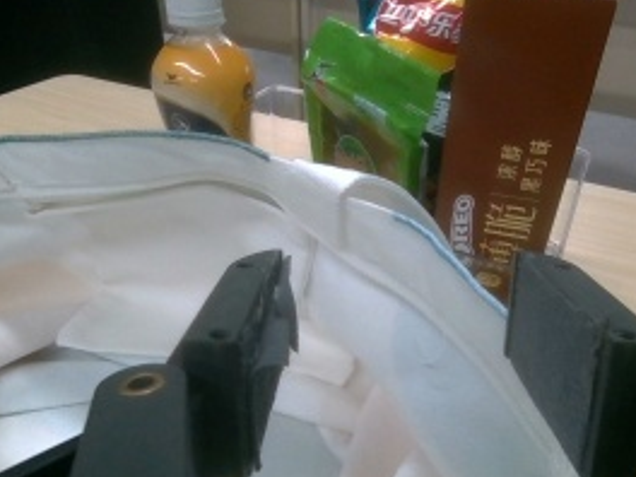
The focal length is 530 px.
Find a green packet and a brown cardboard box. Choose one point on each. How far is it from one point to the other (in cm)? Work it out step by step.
Green packet: pixel (369, 87), depth: about 25.0 cm
Brown cardboard box: pixel (538, 15), depth: about 18.7 cm
Difference across the image: about 5.8 cm
Depth difference = 25.0 - 18.7 = 6.3 cm
Distance = sqrt(difference across the image^2 + depth difference^2) = sqrt(5.8^2 + 6.3^2) = 8.6 cm
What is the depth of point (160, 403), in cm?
6.2
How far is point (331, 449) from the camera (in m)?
0.244
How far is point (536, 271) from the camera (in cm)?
8.9
